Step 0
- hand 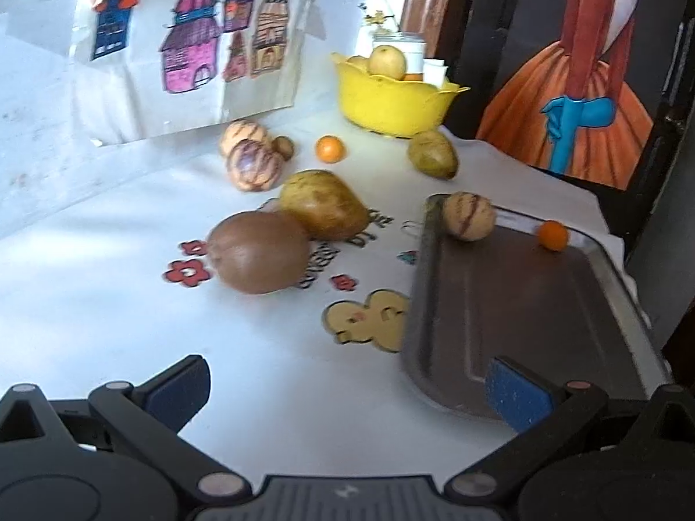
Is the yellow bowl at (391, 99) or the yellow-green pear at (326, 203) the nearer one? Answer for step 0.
Looks like the yellow-green pear.
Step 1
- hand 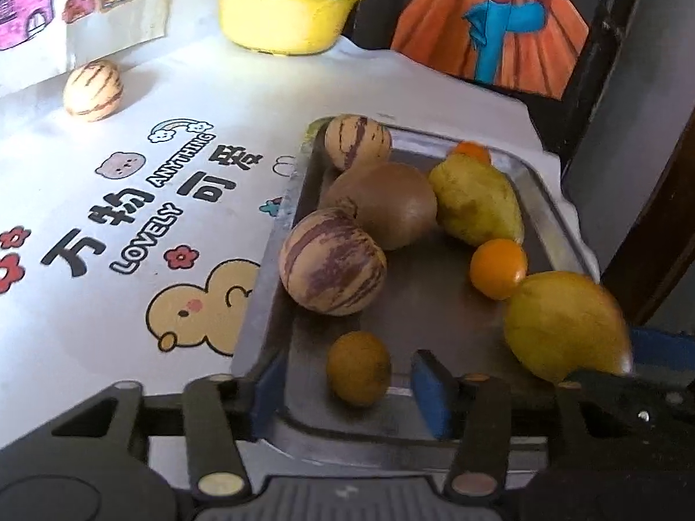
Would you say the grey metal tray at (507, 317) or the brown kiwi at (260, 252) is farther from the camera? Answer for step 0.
It's the grey metal tray.
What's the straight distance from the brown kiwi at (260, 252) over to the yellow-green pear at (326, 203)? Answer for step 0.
Around 8.6cm.
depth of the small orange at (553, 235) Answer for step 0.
Somewhere near 39.3cm.
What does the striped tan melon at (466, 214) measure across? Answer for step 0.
My estimate is 4.9cm.
